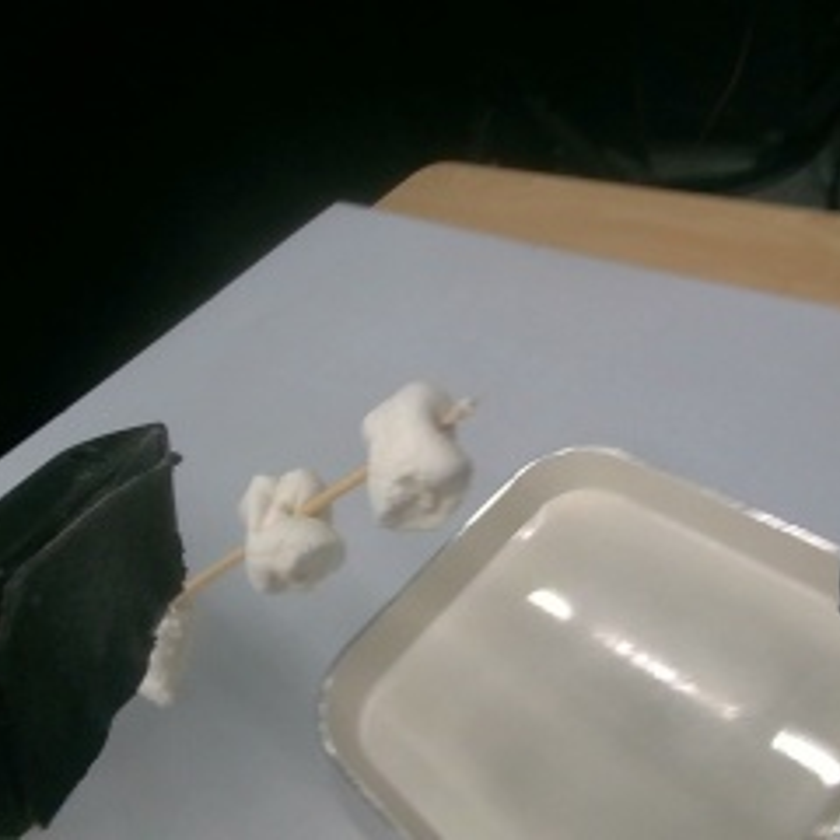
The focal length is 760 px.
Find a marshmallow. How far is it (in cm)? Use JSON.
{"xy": [292, 547], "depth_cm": 14.6}
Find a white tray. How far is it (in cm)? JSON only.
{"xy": [610, 680], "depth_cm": 24.7}
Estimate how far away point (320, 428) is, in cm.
39.3
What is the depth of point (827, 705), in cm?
22.0
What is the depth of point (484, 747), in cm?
24.5
